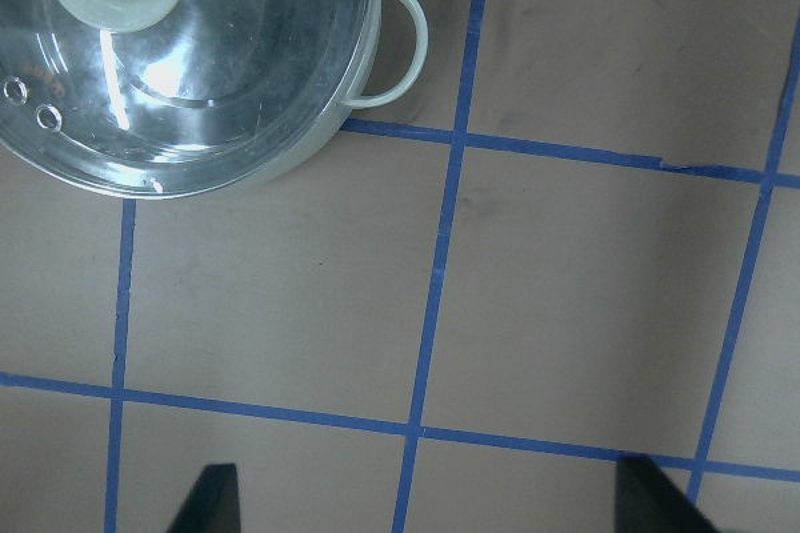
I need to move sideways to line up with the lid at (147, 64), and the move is 151 mm to the left.
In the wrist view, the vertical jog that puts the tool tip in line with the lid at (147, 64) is 147 mm up.
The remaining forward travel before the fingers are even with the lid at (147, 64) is 226 mm.
